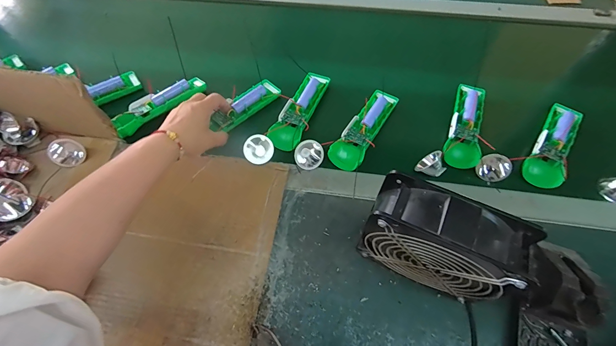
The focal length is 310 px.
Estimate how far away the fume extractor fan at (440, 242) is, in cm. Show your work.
Edge pixels: (368, 217), (537, 284)
Real size ≈ 19.7 cm
Apparent size = √((537 - 368)² + (284 - 217)²) = 182 px
Distance = focal length · real size / apparent size = 310 · 19.7 / 182 = 33.6 cm
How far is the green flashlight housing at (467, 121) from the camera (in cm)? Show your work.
Edge pixels: (478, 88), (458, 169)
Real size ≈ 13.1 cm
Apparent size = √((478 - 458)² + (169 - 88)²) = 83 px
Distance = focal length · real size / apparent size = 310 · 13.1 / 83 = 48.9 cm
